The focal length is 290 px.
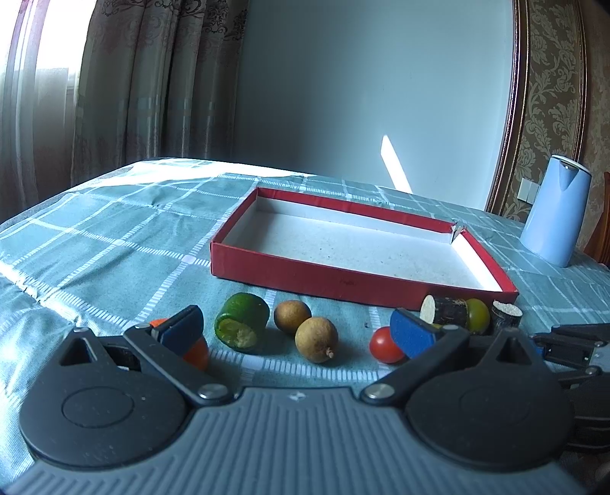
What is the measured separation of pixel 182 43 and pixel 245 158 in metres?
0.658

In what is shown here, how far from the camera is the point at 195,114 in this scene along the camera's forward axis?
1.101 m

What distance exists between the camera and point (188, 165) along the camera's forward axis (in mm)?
628

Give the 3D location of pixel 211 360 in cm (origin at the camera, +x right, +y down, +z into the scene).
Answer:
(-5.4, 7.7, 16.5)

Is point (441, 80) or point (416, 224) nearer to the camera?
point (416, 224)

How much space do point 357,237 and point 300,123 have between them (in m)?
0.990

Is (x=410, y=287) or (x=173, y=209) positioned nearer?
(x=410, y=287)

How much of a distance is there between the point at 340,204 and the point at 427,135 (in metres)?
0.881

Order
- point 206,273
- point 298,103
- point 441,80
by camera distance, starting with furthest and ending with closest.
point 298,103
point 441,80
point 206,273

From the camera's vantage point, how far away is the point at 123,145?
77.1cm

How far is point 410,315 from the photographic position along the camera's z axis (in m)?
0.124

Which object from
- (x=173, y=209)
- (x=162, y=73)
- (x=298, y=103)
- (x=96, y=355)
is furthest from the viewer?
(x=298, y=103)

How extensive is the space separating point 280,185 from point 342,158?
0.741 m

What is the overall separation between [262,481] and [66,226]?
1.253 feet

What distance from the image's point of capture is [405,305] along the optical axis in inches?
9.43

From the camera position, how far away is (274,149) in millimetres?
1289

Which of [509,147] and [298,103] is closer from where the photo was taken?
[509,147]

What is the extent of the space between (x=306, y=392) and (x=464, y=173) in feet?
4.033

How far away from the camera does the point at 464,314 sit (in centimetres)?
20.1

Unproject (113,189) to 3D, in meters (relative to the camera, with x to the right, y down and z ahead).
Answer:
(-0.321, -0.091, 0.419)

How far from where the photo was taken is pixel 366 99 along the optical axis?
1073 mm

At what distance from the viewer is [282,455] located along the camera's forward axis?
0.041 meters

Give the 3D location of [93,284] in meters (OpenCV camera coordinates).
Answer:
(-0.177, 0.038, 0.199)
